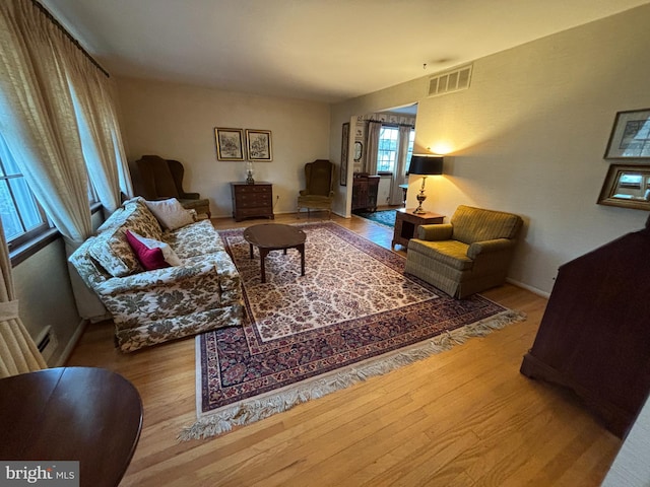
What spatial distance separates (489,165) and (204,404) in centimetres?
358

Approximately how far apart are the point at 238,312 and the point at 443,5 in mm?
2851

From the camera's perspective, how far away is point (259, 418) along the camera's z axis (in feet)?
4.70

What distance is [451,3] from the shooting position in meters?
1.95

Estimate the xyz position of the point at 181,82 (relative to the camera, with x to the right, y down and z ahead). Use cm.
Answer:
(-245, -274, 447)

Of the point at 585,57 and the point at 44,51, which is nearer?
the point at 44,51

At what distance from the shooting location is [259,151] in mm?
5480

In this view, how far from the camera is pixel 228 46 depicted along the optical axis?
2846 mm

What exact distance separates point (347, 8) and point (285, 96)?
3540mm

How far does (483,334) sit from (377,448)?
1.36 m

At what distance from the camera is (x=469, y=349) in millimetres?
1992

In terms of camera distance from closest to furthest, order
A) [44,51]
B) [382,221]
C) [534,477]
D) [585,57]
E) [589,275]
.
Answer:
[534,477], [589,275], [44,51], [585,57], [382,221]

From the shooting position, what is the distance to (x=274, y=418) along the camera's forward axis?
1.44 meters

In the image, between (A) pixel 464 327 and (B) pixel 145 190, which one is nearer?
(A) pixel 464 327

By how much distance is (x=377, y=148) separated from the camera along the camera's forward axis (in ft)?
21.5

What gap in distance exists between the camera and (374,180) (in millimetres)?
6438

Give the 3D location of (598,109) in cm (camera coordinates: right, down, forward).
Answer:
(234, -115, 224)

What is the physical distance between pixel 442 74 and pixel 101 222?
4.54 meters

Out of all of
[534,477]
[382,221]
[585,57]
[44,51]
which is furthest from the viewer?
[382,221]

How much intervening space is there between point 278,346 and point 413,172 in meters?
2.75

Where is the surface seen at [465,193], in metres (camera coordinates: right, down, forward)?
(1.83, -0.65, 3.41)

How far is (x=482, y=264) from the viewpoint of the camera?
2.63m

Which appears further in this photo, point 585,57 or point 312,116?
point 312,116
